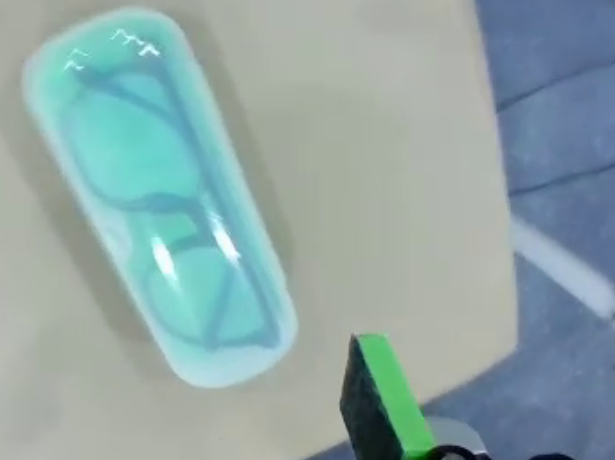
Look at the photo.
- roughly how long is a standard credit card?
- it's about 8.6 centimetres long, or a bit under three and a half inches.
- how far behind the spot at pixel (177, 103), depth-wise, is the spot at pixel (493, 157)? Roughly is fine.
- Along the depth axis, the spot at pixel (493, 157) lies beyond the spot at pixel (177, 103) by 9 centimetres.
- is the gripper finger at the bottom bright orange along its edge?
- no, that edge is bright green.
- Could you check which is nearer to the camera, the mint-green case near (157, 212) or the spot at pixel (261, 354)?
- The nearer to the camera, of the mint-green case near (157, 212) and the spot at pixel (261, 354), is the mint-green case near (157, 212).
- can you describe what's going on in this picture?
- a see-through, greenish case with a pair of glasses inside is lying on a pale beige surface. part of a green and black gripper pokes in from the bottom, and there's a blue area with dark lines off to the right.
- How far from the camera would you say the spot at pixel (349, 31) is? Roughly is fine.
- The spot at pixel (349, 31) is at a depth of 26 centimetres.
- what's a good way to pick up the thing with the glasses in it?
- grip it gently across its narrow sides near the middle, and don't squeeze hard enough to crush what's inside.
